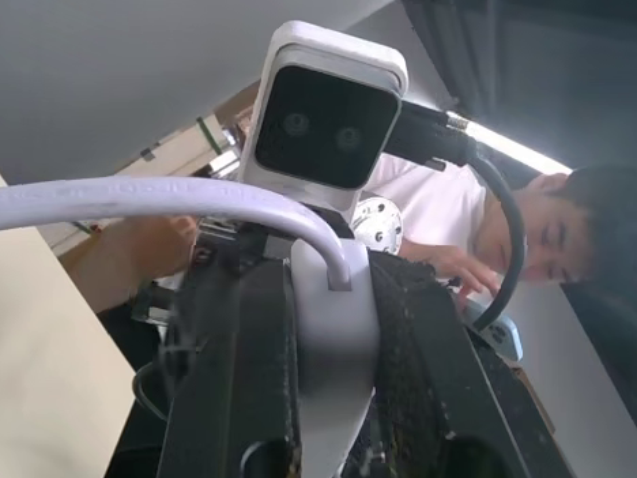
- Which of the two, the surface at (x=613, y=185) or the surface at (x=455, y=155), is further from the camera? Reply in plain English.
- Ranking the surface at (x=613, y=185) and the surface at (x=455, y=155) by depth, the farther comes out as the surface at (x=613, y=185).
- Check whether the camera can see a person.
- yes
